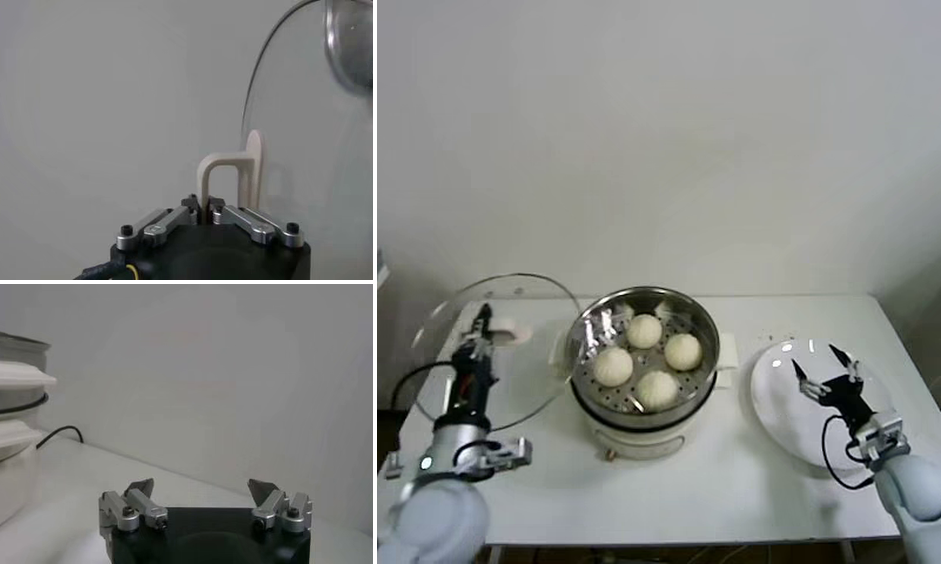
Q1. Distance of the spot at pixel [46, 296] from the lens? Answer in mm. Reply in plain English.
A1. In camera coordinates, the spot at pixel [46, 296] has a depth of 585 millimeters.

Q2. Distance of the spot at pixel [341, 327] from the lens? Answer in mm. Reply in plain English.
A2. In camera coordinates, the spot at pixel [341, 327] has a depth of 414 millimeters.

Q3. Distance of the spot at pixel [202, 343] from the lens? Answer in mm. Reply in plain English.
A3. In camera coordinates, the spot at pixel [202, 343] has a depth of 492 millimeters.

Q4. Distance of the spot at pixel [133, 422] from the lens? Answer in mm. Reply in plain English.
A4. In camera coordinates, the spot at pixel [133, 422] has a depth of 567 millimeters.

Q5. Distance of the spot at pixel [20, 431] from the lens? Answer in mm. Reply in plain English.
A5. In camera coordinates, the spot at pixel [20, 431] has a depth of 256 millimeters.

Q6. Distance of the spot at pixel [17, 456] from the lens? Answer in mm. Reply in plain English.
A6. In camera coordinates, the spot at pixel [17, 456] has a depth of 300 millimeters.

Q7. The spot at pixel [341, 448] — depth? Answer in mm. Reply in plain English.
A7. Looking through the camera, the spot at pixel [341, 448] is about 446 millimeters away.

